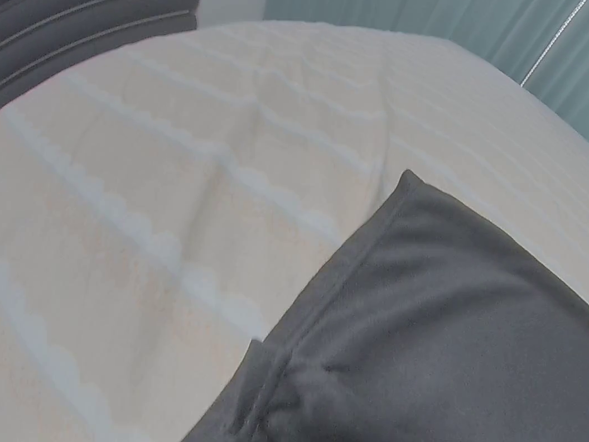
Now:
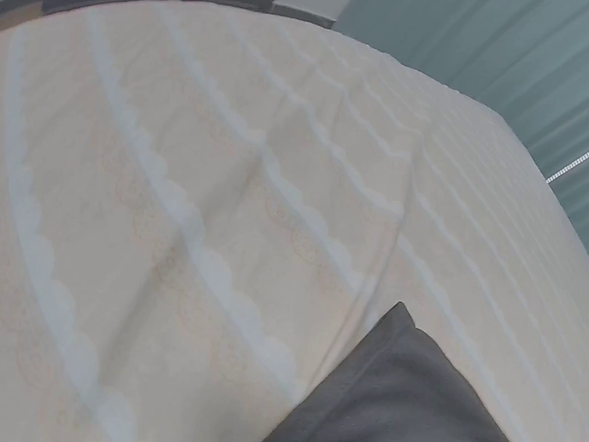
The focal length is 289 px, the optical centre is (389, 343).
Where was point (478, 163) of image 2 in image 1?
[442, 79]
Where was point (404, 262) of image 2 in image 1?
[401, 150]
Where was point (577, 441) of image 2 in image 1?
out of view
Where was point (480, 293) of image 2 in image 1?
[480, 167]
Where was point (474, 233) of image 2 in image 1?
[458, 127]
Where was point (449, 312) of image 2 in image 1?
[456, 180]
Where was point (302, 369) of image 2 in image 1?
[343, 225]
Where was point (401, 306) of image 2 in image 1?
[409, 171]
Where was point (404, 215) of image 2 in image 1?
[389, 121]
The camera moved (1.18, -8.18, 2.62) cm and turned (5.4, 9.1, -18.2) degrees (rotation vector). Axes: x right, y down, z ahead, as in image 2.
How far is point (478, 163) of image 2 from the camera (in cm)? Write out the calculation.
In image 1: (442, 79)
Lens distortion: too large to triangulate
Estimated depth ≈ 44.3 cm
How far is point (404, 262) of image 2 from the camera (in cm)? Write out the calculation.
In image 1: (401, 150)
Lens distortion: too large to triangulate
Estimated depth ≈ 22.5 cm
